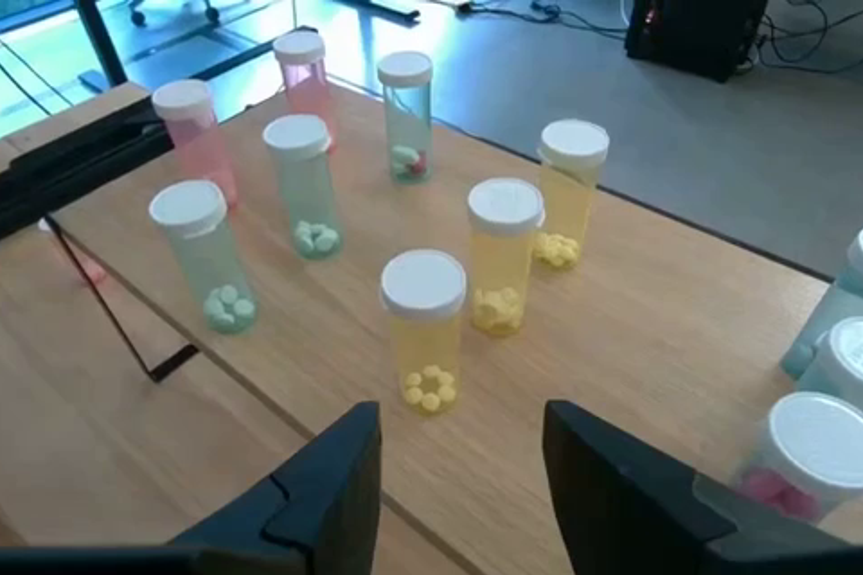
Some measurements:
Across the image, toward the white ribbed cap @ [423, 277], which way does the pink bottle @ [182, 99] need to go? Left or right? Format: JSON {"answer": "right"}
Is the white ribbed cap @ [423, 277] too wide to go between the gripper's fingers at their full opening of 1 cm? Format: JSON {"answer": true}
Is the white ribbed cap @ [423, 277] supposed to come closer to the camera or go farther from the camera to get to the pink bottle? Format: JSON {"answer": "farther"}
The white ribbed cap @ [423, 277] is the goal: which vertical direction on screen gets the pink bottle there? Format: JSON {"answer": "down"}
